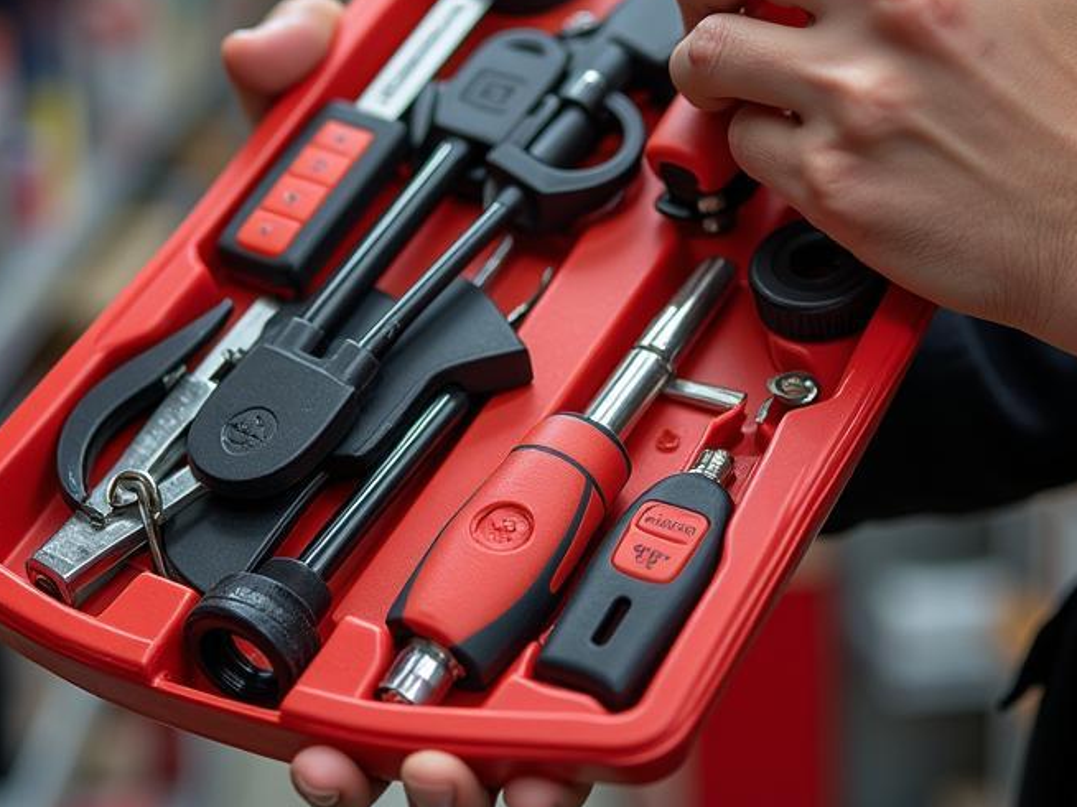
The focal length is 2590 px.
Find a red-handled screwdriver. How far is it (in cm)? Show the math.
Pixel: (534, 517)
Endpoints: (399, 697), (727, 262)
Size in pixels = sqrt((727 - 399)**2 + (697 - 262)**2) = 545 px
Actual size ~ 11.6 cm
Distance = focal length * actual size / size in pixels = 2590 * 11.6 / 545 = 55.1 cm
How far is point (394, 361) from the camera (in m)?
0.60
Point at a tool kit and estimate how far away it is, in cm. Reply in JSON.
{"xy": [448, 374], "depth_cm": 59.3}
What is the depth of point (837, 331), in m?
0.57
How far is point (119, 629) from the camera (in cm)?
54.9
